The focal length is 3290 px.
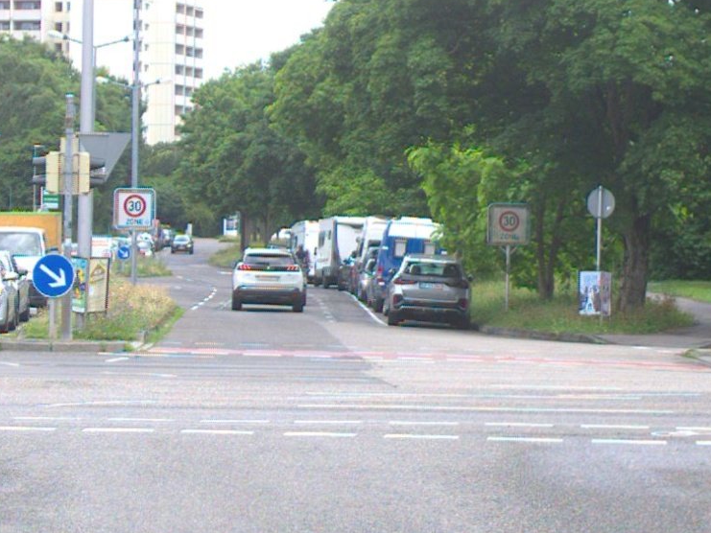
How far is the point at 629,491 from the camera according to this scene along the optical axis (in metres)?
18.5

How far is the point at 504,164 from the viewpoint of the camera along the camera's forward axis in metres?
79.6

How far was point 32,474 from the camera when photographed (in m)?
19.4

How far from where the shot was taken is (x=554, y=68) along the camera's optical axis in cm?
7015

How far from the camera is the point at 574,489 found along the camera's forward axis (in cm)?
1853

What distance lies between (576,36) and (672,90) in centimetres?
463

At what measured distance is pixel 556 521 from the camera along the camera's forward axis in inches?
673

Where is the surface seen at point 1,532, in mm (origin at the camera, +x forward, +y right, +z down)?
(16201, -1751, 1308)

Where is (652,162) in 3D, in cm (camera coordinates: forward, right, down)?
(6610, 593, -207)

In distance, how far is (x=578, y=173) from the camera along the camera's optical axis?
72.5 metres

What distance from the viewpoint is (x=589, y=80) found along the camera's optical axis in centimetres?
6620

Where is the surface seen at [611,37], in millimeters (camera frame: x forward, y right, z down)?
(65944, 5090, -4530)

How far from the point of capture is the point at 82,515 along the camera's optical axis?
1712 cm
